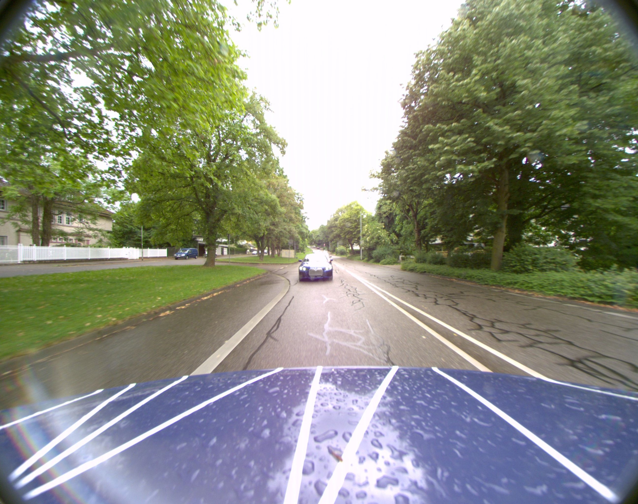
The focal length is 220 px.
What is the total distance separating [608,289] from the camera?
6.89 metres

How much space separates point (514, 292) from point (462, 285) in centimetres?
269

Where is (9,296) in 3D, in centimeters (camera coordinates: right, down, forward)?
(-910, 123, 656)

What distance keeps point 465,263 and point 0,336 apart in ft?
57.1

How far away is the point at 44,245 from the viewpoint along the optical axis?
69.3 ft

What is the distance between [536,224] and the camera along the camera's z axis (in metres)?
18.0

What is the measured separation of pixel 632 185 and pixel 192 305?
18114 millimetres

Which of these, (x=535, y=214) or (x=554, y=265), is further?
(x=535, y=214)

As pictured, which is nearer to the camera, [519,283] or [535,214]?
[519,283]

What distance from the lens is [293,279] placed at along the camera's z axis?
13.8 metres

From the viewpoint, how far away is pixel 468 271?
12.9m

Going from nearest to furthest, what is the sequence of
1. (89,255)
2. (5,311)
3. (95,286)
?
(5,311) → (95,286) → (89,255)

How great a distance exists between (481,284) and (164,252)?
139ft

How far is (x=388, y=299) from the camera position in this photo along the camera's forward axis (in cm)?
754

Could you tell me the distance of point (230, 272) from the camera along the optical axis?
16.1 metres

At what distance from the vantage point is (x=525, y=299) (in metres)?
8.39

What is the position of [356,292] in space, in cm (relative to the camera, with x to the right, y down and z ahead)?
(146, 152, 898)

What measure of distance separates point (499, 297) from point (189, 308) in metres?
12.4

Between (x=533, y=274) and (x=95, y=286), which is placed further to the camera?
(x=533, y=274)

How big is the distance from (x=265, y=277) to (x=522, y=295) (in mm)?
13598

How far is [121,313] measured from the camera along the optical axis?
19.2ft

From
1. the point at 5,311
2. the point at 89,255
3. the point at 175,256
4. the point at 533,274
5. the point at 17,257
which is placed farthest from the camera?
the point at 175,256

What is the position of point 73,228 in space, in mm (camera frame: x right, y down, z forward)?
(-32463, -3401, 29485)
